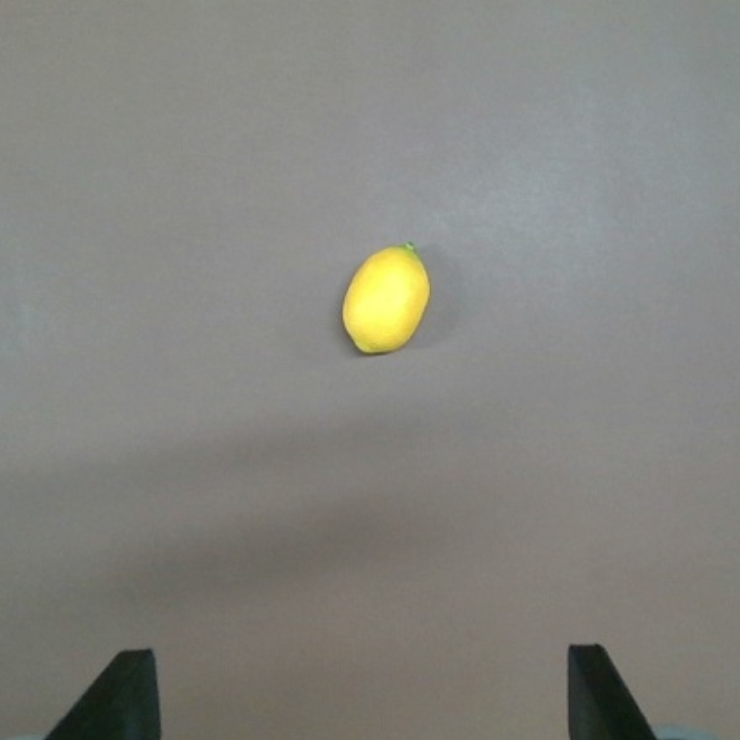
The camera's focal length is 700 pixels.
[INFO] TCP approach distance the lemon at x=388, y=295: 38.2 centimeters
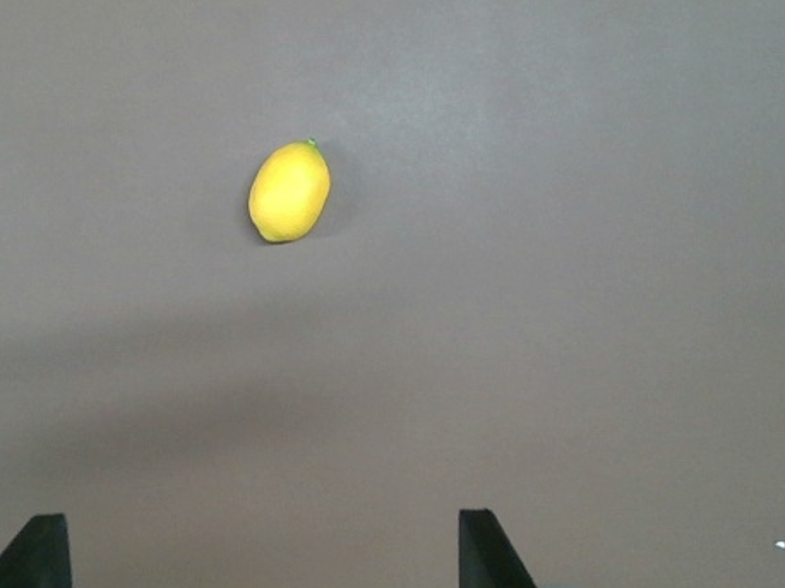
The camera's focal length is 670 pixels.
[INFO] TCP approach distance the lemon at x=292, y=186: 38.9 centimeters
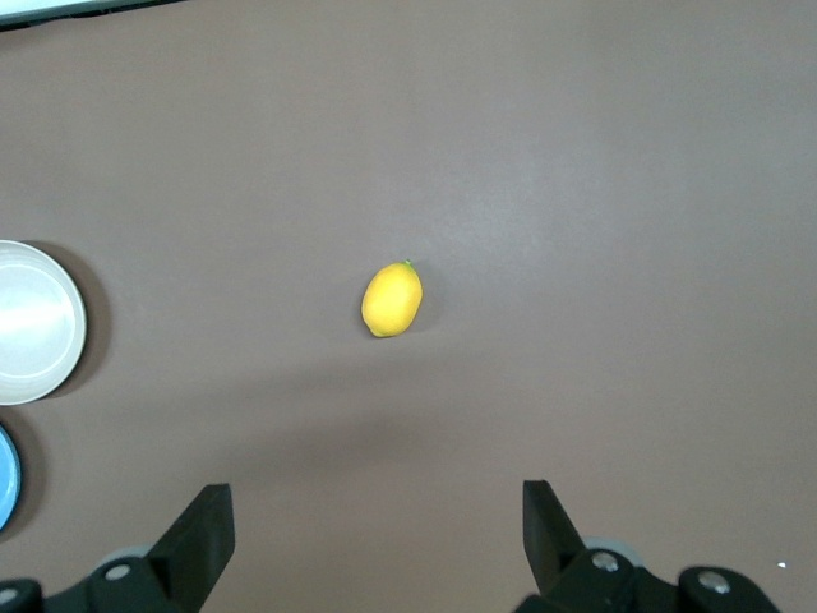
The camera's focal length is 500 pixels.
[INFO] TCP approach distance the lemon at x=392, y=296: 38.0 centimeters
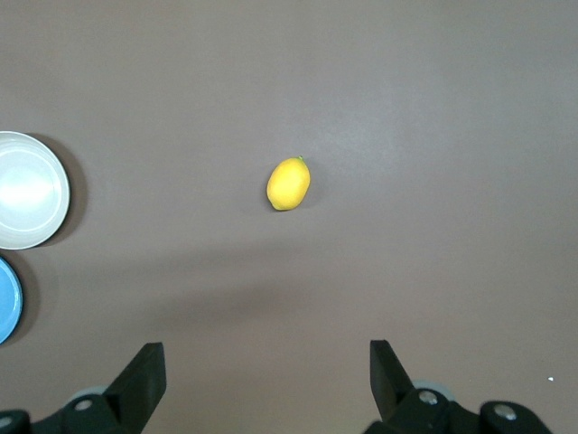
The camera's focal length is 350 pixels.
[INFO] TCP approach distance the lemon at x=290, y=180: 38.3 centimeters
